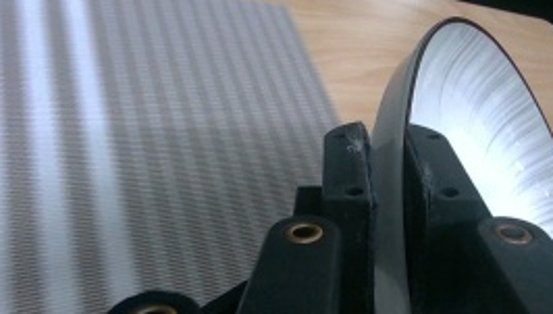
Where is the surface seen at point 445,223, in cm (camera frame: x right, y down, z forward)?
(2.9, 1.1, 7.3)

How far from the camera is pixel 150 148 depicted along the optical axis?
251 mm

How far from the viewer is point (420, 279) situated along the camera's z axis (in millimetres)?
77

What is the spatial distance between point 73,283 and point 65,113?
0.089 metres

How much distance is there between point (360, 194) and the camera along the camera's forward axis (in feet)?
0.273

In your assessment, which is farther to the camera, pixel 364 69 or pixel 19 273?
pixel 364 69

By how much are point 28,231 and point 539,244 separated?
7.97 inches

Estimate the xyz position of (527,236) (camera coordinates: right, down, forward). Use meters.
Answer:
(0.040, 0.013, 0.067)

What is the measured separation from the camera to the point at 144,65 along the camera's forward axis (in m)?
0.282

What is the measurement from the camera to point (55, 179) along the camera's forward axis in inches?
8.78

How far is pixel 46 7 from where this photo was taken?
0.917ft

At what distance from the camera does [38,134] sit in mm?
233

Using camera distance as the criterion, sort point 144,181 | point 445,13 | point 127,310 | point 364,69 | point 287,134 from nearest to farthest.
point 127,310
point 144,181
point 287,134
point 364,69
point 445,13

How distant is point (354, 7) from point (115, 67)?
0.239m

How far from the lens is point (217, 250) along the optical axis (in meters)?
0.231

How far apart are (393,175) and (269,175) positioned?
17.9 centimetres

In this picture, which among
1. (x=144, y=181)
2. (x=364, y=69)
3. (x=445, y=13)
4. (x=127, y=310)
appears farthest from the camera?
(x=445, y=13)

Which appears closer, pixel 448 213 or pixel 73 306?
pixel 448 213

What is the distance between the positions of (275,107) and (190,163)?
7.7cm

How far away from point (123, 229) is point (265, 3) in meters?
0.224

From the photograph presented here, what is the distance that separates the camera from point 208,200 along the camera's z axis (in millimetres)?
245

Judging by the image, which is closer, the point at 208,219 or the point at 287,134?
the point at 208,219

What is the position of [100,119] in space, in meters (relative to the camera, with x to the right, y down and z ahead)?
(-0.090, -0.020, 0.250)
